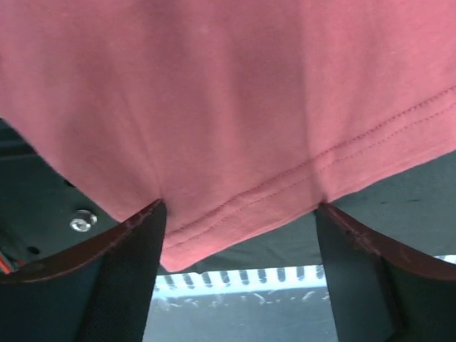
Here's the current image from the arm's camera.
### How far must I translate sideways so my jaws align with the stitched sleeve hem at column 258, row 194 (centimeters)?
right 0.7 cm

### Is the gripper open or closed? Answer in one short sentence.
The gripper is open, with a clear gap between its two fingers.

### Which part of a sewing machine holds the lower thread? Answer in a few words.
The bobbin

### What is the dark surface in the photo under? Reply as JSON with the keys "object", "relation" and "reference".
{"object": "dark surface", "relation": "under", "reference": "pinkish-red cloth"}

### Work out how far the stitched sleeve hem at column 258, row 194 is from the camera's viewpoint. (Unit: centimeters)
~14.6 cm

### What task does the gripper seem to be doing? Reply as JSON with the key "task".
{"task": "handling or folding fabric"}

